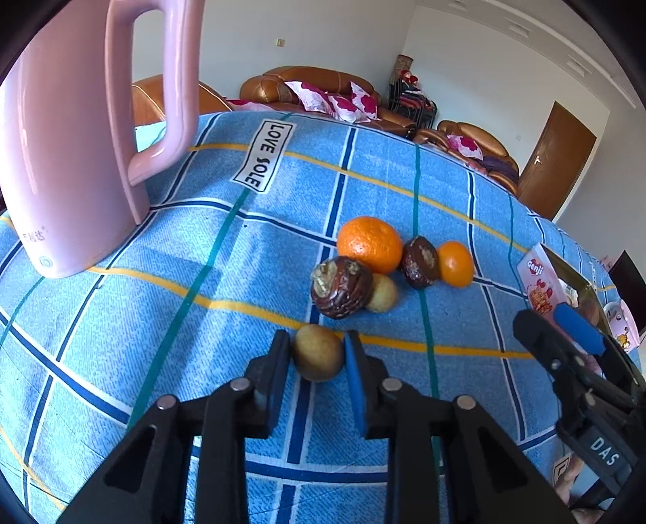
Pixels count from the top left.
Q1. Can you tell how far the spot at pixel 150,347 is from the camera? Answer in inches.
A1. 4.1in.

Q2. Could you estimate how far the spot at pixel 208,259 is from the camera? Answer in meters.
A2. 0.156m.

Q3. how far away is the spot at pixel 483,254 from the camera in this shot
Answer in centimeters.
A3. 23.4cm.

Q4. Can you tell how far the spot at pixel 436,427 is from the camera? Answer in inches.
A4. 2.3in.

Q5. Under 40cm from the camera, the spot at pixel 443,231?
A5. Yep.

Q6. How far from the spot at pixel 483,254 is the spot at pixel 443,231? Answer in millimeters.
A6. 63mm.

